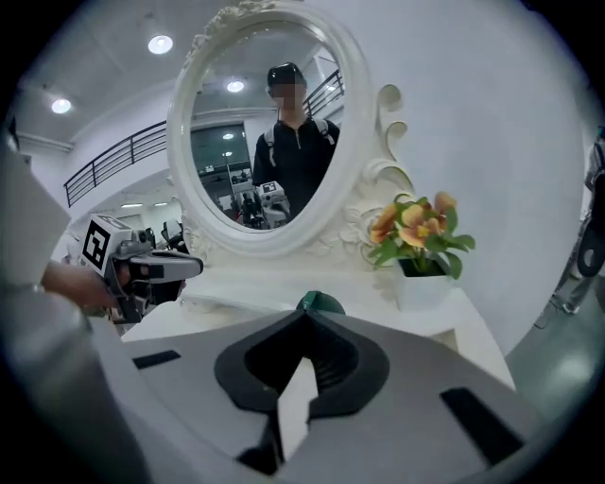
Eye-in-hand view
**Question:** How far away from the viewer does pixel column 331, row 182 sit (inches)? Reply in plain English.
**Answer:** Along the camera's viewing axis, pixel column 331, row 182 is 8.6 in out.

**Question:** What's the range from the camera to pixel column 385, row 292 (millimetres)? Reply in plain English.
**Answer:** From the lens, pixel column 385, row 292 is about 211 mm away.

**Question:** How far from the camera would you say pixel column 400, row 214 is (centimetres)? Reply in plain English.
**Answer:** Along the camera's viewing axis, pixel column 400, row 214 is 14.6 cm out.

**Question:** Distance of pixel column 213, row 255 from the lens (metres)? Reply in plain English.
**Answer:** The estimated depth of pixel column 213, row 255 from the camera is 0.398 m.

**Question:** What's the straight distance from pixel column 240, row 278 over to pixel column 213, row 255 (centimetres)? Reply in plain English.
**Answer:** The Euclidean distance from pixel column 240, row 278 to pixel column 213, row 255 measures 14.2 cm.

